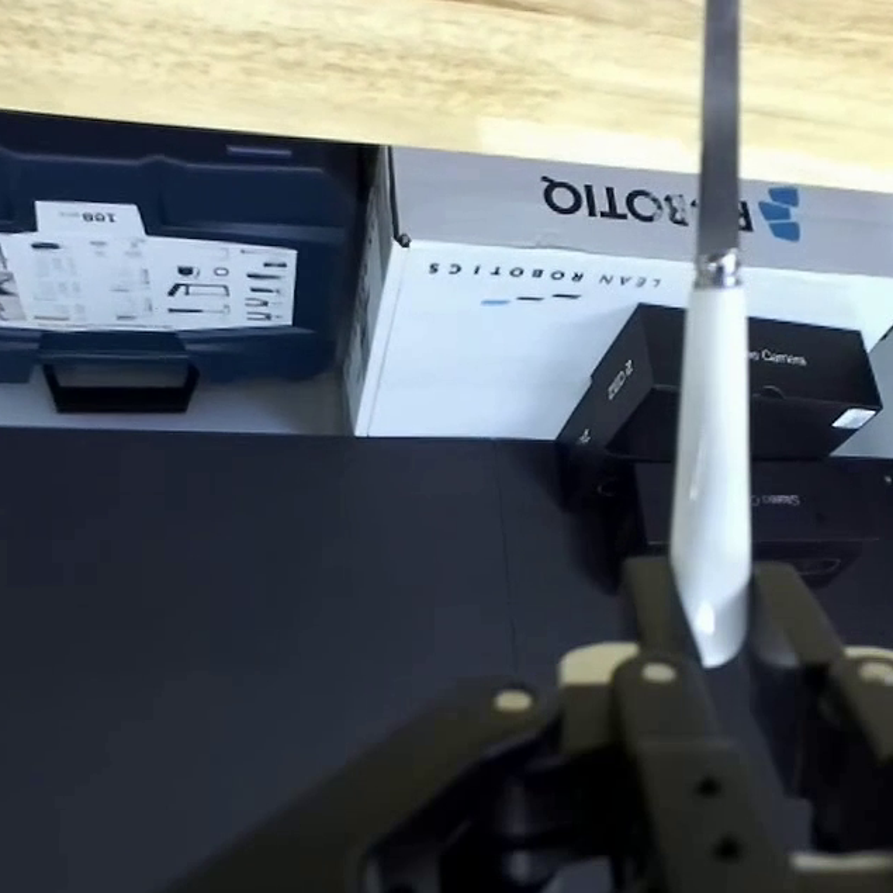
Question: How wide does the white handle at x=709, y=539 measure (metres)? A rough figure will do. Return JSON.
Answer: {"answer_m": 0.01}

